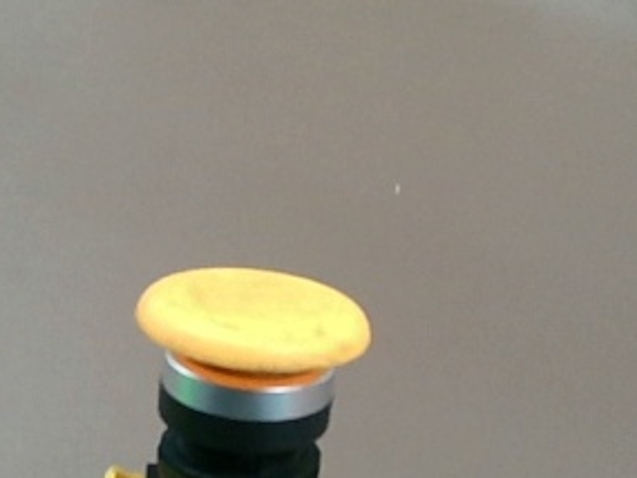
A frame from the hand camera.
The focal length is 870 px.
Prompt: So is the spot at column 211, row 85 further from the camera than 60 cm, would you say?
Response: nope

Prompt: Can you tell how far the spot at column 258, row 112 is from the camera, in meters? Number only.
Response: 0.449

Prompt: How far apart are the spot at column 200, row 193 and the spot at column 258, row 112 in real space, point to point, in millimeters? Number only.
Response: 68

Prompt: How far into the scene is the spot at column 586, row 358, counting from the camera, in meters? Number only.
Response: 0.333

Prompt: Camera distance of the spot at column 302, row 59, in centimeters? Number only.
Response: 48.6

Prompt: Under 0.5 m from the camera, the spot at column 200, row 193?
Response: yep

